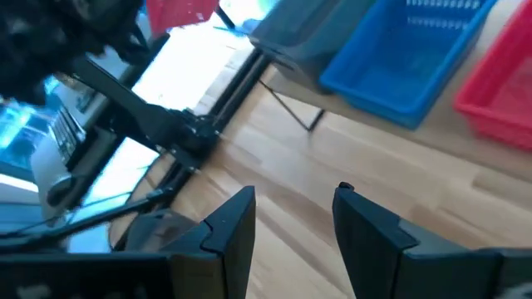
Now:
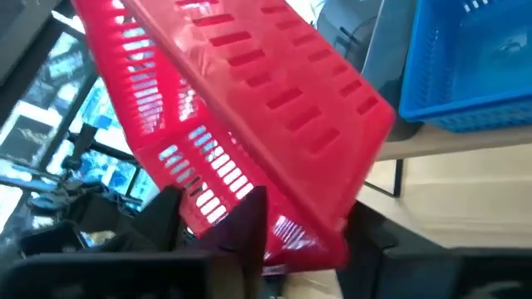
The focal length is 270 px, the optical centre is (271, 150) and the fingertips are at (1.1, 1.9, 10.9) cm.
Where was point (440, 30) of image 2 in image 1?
[377, 29]
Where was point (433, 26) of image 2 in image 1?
[375, 23]
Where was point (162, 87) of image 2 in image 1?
out of view
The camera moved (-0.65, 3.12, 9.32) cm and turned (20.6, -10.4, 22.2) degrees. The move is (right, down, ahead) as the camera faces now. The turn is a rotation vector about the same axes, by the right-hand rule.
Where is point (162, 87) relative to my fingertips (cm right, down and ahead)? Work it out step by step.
Same point in image 1: out of view, so can't triangulate
Depth by eye ≈ 19.0 cm
Right of the camera = (x − centre x) × depth / focal length = (162 − 271) × 19.0 / 270 = -7.7 cm
Down from the camera = (y − centre y) × depth / focal length = (87 − 150) × 19.0 / 270 = -4.4 cm
From the fingertips = (right, down, depth) − fingertips = (-7.7, -4.4, 19.0) − (1.1, 1.9, 10.9) = (-8.8, -6.3, 8.1) cm
Between the fingers? no
